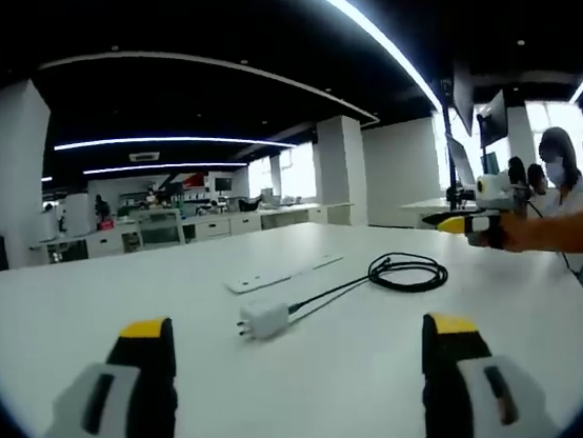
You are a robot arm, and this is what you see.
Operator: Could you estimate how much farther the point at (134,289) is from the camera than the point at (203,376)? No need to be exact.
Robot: roughly 211 mm
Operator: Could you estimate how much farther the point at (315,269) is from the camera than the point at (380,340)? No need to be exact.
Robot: roughly 281 mm
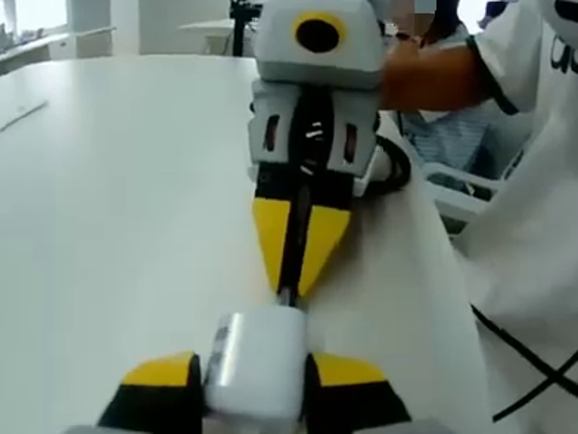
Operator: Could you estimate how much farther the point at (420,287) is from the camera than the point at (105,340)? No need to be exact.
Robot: roughly 61 mm
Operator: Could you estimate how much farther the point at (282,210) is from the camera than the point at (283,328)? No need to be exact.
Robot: roughly 65 mm
